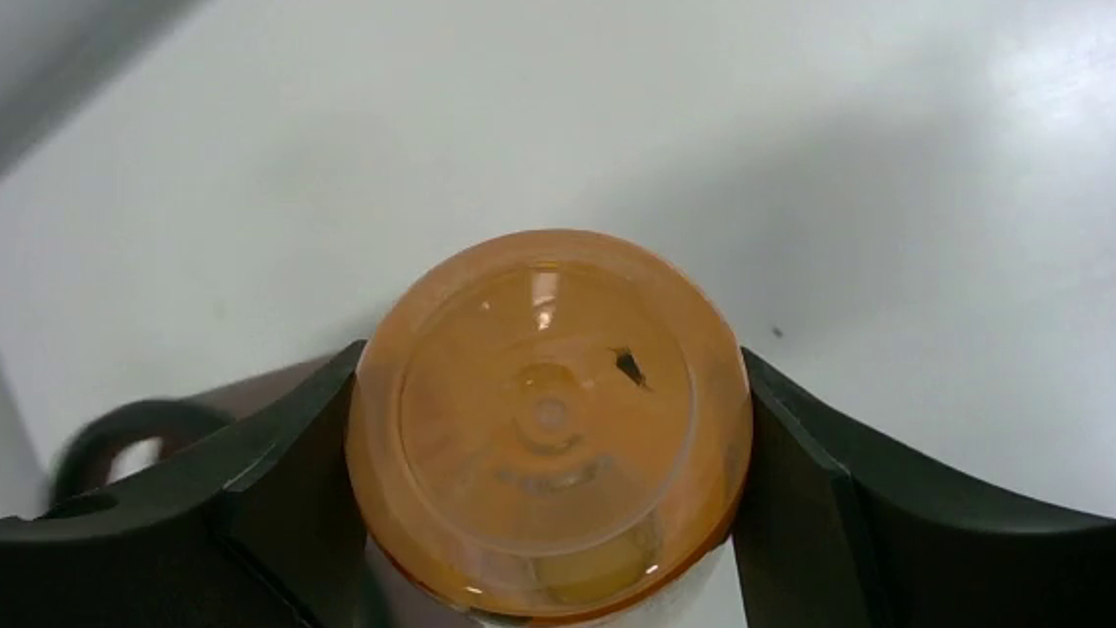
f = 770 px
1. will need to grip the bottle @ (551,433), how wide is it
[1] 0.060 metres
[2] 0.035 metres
1
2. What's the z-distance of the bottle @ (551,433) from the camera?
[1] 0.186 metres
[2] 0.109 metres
2
